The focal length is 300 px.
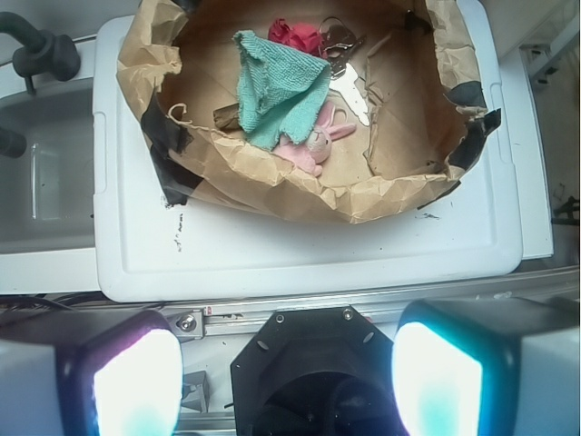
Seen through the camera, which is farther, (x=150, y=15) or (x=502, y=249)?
(x=502, y=249)

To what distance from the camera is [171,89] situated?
29.6cm

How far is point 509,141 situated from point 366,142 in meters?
0.15

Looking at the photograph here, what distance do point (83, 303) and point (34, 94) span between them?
0.795ft

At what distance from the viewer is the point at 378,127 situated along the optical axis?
285mm

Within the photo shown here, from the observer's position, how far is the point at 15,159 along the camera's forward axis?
12.69 inches

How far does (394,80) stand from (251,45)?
14.6 centimetres

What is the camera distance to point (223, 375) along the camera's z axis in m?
0.28

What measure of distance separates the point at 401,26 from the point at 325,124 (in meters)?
0.13

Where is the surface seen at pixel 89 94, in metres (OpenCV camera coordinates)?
(-0.204, -0.140, 0.312)

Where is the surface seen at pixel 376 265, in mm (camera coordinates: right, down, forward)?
(94, 41, 280)

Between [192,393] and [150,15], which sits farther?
[192,393]

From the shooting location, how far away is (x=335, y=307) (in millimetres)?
275

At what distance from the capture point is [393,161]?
0.28 meters

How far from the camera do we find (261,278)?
0.929 feet

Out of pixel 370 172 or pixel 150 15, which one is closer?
pixel 150 15

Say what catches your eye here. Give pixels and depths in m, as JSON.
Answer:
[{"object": "white lid", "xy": [300, 245], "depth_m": 0.284}]

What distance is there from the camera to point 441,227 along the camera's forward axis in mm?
280
